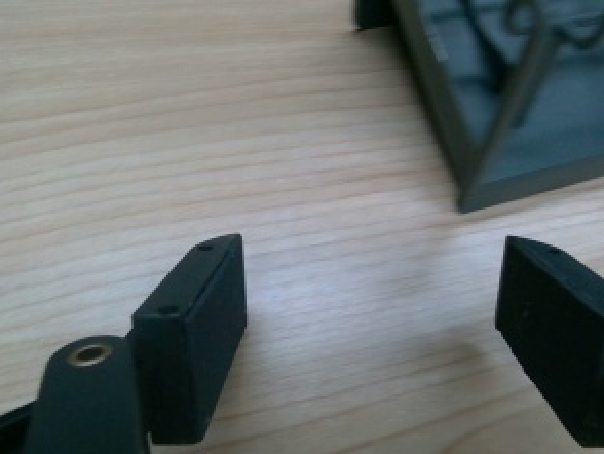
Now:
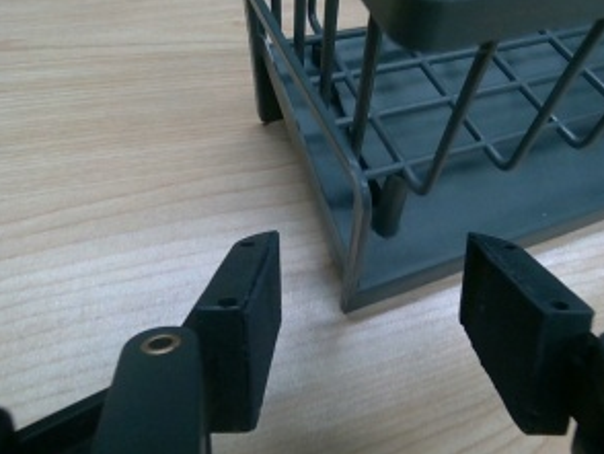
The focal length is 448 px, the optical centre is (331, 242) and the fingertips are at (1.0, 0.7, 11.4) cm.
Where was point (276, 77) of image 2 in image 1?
out of view
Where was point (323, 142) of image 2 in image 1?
[452, 22]
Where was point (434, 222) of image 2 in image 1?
[566, 117]
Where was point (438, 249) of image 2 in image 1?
[572, 145]
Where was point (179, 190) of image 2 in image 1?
[270, 87]
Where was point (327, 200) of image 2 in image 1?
[455, 81]
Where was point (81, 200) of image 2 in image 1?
[167, 91]
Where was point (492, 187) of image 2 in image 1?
out of view
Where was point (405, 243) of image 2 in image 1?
[536, 136]
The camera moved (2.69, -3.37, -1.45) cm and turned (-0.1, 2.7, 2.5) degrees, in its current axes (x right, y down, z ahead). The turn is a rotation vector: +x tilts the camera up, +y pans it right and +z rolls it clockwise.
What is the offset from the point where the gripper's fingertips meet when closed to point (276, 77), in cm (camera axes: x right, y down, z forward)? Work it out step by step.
Match in image 1: out of view, so can't triangulate
Depth ≈ 14.9 cm
Right of the camera = (x − centre x) × depth / focal length = (276 − 331) × 14.9 / 448 = -1.8 cm
Down from the camera = (y − centre y) × depth / focal length = (77 − 242) × 14.9 / 448 = -5.5 cm
Offset = (right, down, depth) − fingertips = (-1.8, -5.5, 14.9) − (1.0, 0.7, 11.4) = (-2.8, -6.2, 3.5) cm
Would the fingertips close on that exact spot? no
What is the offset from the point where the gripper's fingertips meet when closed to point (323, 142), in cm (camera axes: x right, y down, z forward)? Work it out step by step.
Match in image 1: (452, 22)
Lens distortion: small
Corrected for the turn = (452, 22) rotated by (0.1, -2.7, -2.5) degrees = (420, 19)
Shift in y = 19 − 142 = -123 px
Pixels from centre = 19 − 242 = -223 px
Depth = (focal length × move down − pixels from centre × move ahead) / shift = (448 × (-3.37) − (-223) × (-1.45)) / (-123) = (-1509.76 − 323.35) / (-123) = -1833.11 / (-123) = 14.9 cm
Right of the camera = (x − centre x) × depth / focal length = (323 − 331) × 14.9 / 448 = -0.3 cm
Down from the camera = (y − centre y) × depth / focal length = (142 − 242) × 14.9 / 448 = -3.3 cm
Offset = (right, down, depth) − fingertips = (-0.3, -3.3, 14.9) − (1.0, 0.7, 11.4) = (-1.3, -4.0, 3.5) cm
Would the fingertips close on that exact spot? no
